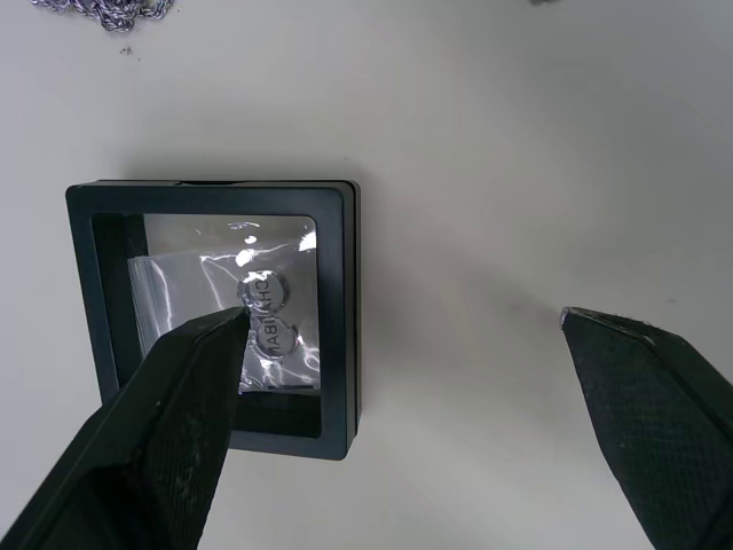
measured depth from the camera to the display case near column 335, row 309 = 112 mm.
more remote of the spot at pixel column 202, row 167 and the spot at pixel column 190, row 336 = The spot at pixel column 202, row 167.
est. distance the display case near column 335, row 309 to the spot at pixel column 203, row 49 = 78 mm.
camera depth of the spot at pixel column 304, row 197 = 106 mm.
